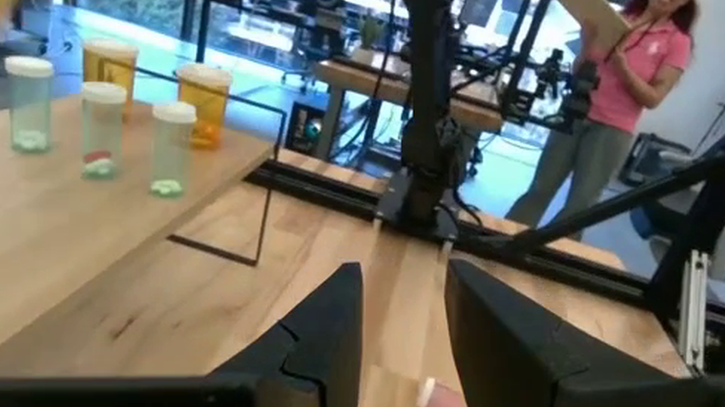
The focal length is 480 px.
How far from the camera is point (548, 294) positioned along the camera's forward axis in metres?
0.665

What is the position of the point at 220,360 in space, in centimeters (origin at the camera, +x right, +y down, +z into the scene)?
(-11.9, 13.2, 40.4)

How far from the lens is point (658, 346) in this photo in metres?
0.614

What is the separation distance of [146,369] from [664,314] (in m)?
0.680

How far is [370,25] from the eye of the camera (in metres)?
2.159

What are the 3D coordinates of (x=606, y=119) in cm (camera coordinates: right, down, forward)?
(103.3, -35.5, 202.9)

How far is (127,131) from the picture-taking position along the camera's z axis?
0.413 m

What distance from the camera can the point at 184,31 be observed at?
4.239 meters

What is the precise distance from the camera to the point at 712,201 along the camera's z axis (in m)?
0.623

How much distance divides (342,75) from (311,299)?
6.259 feet

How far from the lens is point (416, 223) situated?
28.19 inches

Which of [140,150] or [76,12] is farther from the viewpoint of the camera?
[76,12]

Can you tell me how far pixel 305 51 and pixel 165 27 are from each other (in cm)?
135.4

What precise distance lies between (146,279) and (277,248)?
0.163m

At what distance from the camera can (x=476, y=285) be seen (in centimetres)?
9.0

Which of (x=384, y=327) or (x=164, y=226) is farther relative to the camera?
(x=384, y=327)

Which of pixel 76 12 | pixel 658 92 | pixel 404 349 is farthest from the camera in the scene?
pixel 76 12

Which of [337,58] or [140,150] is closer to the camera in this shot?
[140,150]

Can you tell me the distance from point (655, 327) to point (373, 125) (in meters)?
2.783

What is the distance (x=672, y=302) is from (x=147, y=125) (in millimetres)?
712

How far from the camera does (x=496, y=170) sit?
3785mm

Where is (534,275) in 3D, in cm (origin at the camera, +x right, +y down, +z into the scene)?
(25.1, 10.5, 70.6)

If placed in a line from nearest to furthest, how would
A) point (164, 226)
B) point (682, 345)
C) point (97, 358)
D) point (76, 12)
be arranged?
point (164, 226) < point (97, 358) < point (682, 345) < point (76, 12)
